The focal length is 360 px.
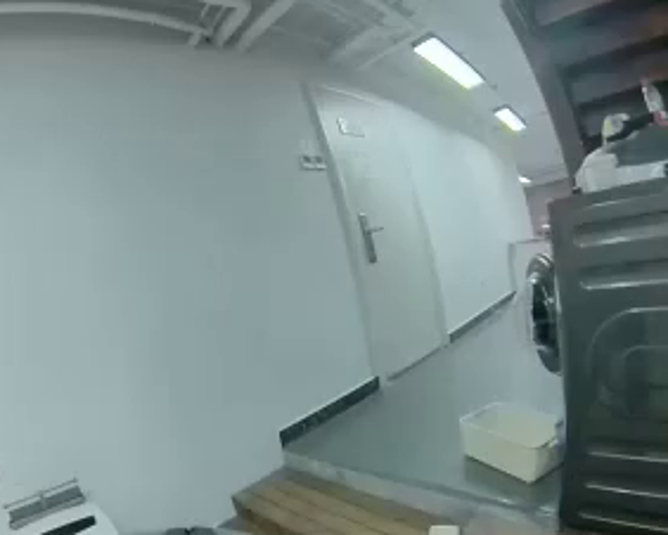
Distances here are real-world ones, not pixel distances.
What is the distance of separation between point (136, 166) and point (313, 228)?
1067 mm

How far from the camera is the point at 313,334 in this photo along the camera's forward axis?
198.7 centimetres

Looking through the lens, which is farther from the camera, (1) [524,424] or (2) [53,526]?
(1) [524,424]

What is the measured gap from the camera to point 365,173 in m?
2.748

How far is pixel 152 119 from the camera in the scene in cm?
152.5

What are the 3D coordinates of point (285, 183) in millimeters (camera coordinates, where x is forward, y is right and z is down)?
(2082, -257, -478)

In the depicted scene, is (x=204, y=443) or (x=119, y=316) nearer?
(x=119, y=316)

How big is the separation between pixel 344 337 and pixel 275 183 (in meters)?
0.968

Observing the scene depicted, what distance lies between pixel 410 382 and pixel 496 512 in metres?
1.413

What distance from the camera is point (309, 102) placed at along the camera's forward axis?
2.453 meters

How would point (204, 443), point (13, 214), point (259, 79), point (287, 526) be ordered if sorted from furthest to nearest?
point (259, 79), point (204, 443), point (287, 526), point (13, 214)

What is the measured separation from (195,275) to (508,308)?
12.842 ft

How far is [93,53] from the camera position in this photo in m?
1.372

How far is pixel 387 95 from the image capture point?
3374 millimetres

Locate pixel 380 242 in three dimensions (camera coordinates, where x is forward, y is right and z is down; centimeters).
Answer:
(268.1, 32.3, -17.5)

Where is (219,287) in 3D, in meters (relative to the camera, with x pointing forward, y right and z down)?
(1.581, -0.510, 0.080)

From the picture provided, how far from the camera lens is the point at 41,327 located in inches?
37.44

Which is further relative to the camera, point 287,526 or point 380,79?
point 380,79

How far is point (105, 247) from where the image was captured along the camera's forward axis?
1.213m

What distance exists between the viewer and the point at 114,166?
4.352 ft

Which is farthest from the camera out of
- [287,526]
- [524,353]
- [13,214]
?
[524,353]

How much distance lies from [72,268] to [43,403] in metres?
0.523

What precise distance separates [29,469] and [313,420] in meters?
1.431
